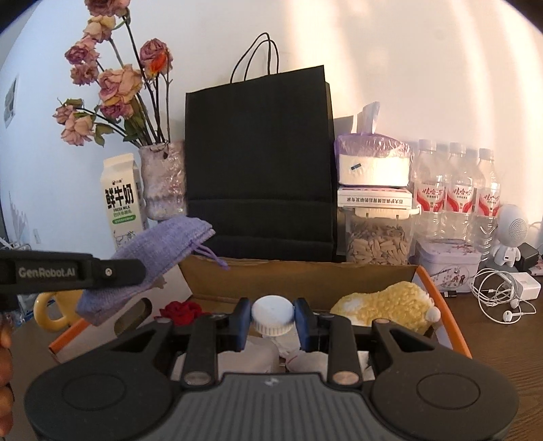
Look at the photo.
Determine whether the point at (356, 211) is positioned at a distance of less than 0.43 meters from the camera. True or false?

true

Which is the closer of the two, the point at (181, 43) or the point at (468, 180)?

the point at (468, 180)

how much behind the point at (372, 194) is the point at (224, 35)

0.102 meters

closer one? the point at (357, 81) / the point at (264, 272)

the point at (264, 272)

